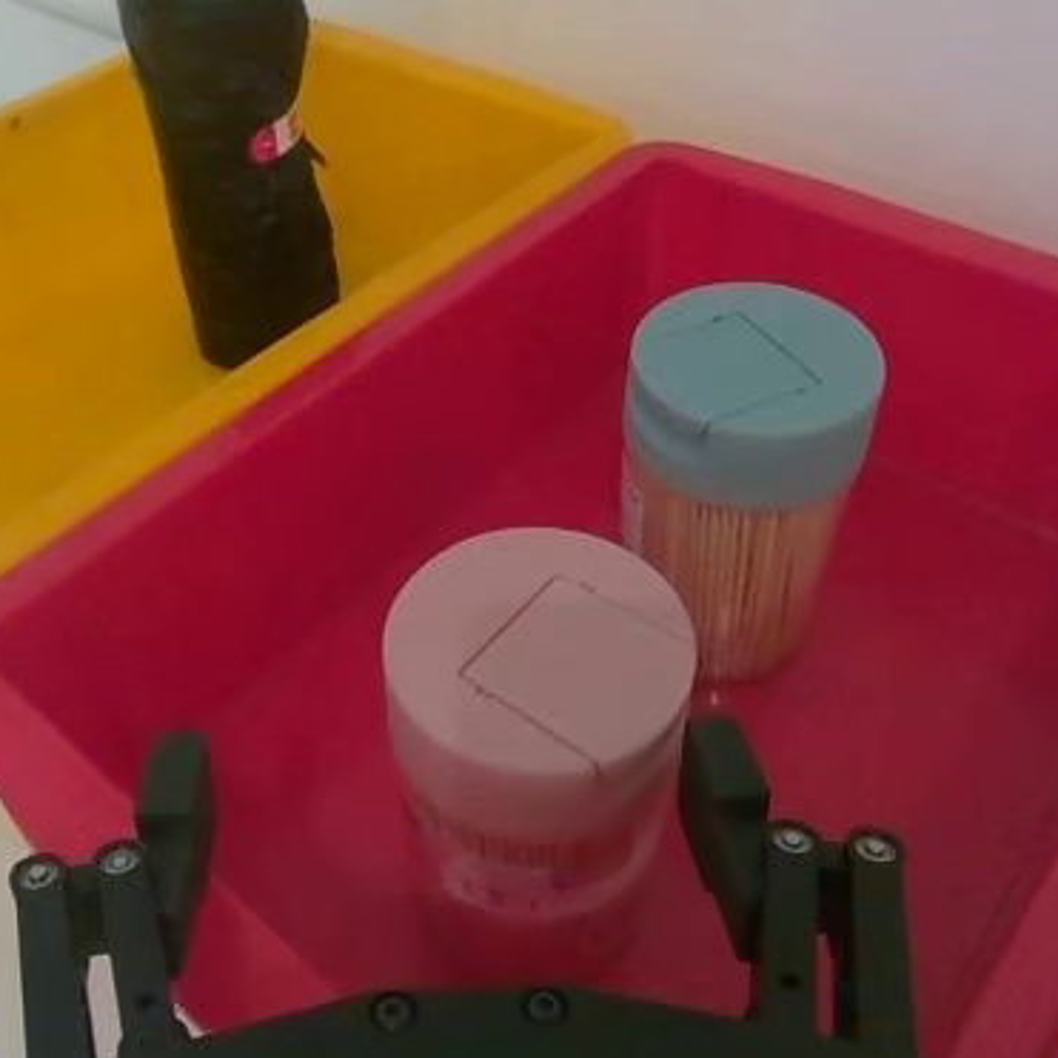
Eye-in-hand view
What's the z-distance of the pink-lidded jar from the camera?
about 172 mm
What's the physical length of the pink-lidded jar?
about 66 mm
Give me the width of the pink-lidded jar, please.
about 46 mm
